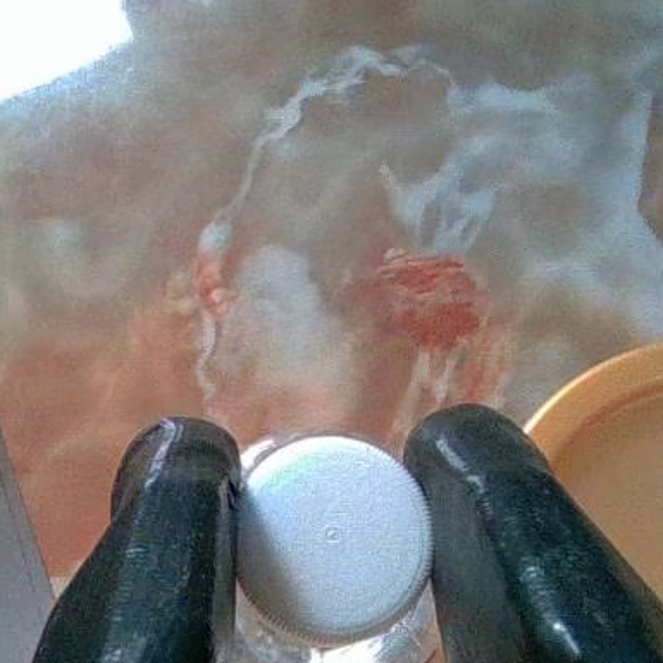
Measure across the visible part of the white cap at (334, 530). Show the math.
Real span ≈ 2.7 cm
Endpoints: (334, 436), (334, 644)
Apparent span = 644 - 436 = 208 px
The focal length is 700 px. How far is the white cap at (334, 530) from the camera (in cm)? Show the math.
Depth = focal length * real span / apparent span = 700 * 2.7 / 208 = 9.1 cm
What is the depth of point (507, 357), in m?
0.243
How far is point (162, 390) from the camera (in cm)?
24.9
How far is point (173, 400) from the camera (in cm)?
24.7
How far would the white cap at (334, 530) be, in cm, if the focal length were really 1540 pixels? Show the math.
Depth = focal length * real span / apparent span = 1540 * 2.7 / 208 = 20.0 cm
